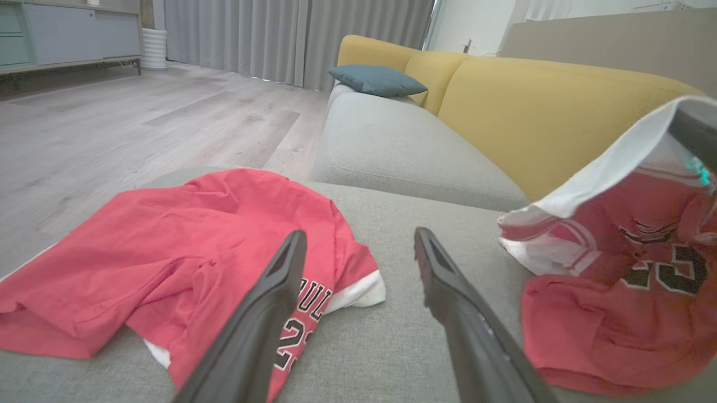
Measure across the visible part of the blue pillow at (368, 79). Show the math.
Real size ≈ 56.5 cm
Endpoints: (333, 76), (422, 84)
Size in pixels = √((422 - 333)² + (84 - 76)²) = 89 px
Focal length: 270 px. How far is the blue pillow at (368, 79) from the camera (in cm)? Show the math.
Distance = focal length · real size / size in pixels = 270 · 56.5 / 89 = 171.4 cm
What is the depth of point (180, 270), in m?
0.195
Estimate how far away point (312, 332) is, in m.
0.209
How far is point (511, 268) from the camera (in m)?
0.322
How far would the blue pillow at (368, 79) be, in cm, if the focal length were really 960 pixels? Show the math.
Distance = focal length · real size / size in pixels = 960 · 56.5 / 89 = 609.4 cm
